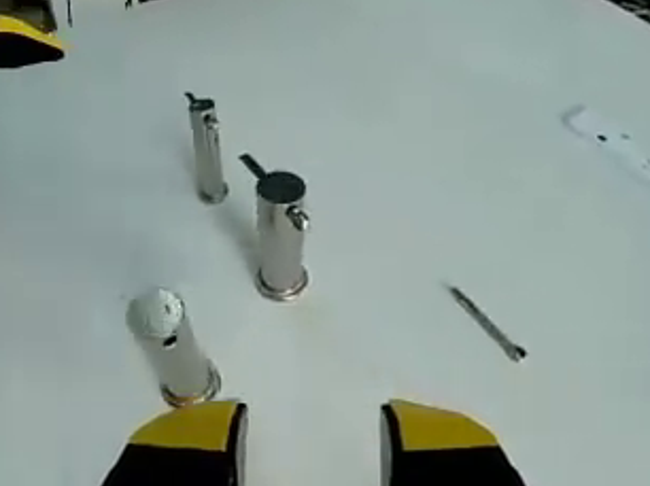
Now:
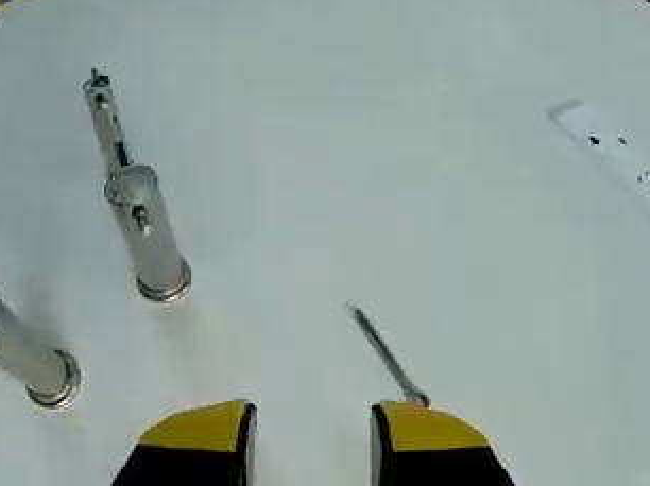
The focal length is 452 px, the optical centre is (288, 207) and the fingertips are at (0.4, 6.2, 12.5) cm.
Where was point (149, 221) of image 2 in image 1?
[302, 220]
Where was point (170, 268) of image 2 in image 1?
[294, 268]
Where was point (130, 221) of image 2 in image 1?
[281, 221]
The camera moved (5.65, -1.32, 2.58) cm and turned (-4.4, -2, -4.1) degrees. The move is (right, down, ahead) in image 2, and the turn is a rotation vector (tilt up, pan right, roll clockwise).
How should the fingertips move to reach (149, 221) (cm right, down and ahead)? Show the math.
Match in image 1: (302, 220)
Lens distortion: small
Corrected for the turn = (302, 220) rotated by (4.4, 2, 4.1) degrees = (318, 187)
Disparity in x = 318 - 149 = 169 px
Pixels from centre = 318 - 288 = 30 px
Depth = (focal length · move right - pixels from centre · move ahead) / disparity = (452 · 5.65 - 30 · 2.58) / 169 = (2553.8 - 77.4) / 169 = 2476.4 / 169 = 14.7 cm
Right of the camera = (x - centre x) · depth / focal length = (149 - 288) · 14.7 / 452 = -4.5 cm
Down from the camera = (y - centre y) · depth / focal length = (221 - 207) · 14.7 / 452 = 0.5 cm
Offset = (right, down, depth) - fingertips = (-4.5, 0.5, 14.7) - (0.4, 6.2, 12.5) = (-4.9, -5.7, 2.2) cm
Between the fingers? no
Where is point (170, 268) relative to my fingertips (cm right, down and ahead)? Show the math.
Match in image 1: (294, 268)
Lens distortion: small
Corrected for the turn = (294, 268) rotated by (4.4, 2, 4.1) degrees = (307, 234)
Disparity in x = 307 - 170 = 137 px
Pixels from centre = 307 - 288 = 19 px
Depth = (focal length · move right - pixels from centre · move ahead) / disparity = (452 · 5.65 - 19 · 2.58) / 137 = (2553.8 - 49.02) / 137 = 2504.78 / 137 = 18.3 cm
Right of the camera ≈ -4.9 cm
Down from the camera ≈ 2.5 cm
Offset = (right, down, depth) - fingertips = (-4.9, 2.5, 18.3) - (0.4, 6.2, 12.5) = (-5.3, -3.7, 5.8) cm
Between the fingers? no
